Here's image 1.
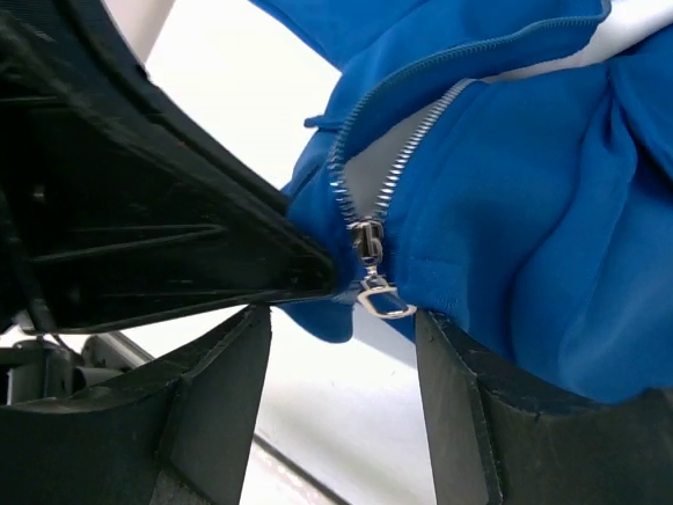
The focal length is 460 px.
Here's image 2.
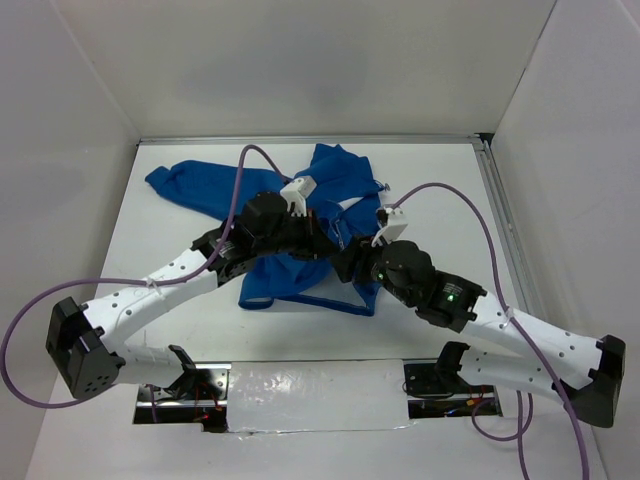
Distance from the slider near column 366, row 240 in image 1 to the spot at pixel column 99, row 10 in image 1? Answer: 10.4 cm
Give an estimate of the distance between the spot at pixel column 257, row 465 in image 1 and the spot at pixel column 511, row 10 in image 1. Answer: 44.1 cm
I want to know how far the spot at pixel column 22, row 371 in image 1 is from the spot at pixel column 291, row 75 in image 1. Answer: 39.8 cm
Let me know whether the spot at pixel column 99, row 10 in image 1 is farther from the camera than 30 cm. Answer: nope
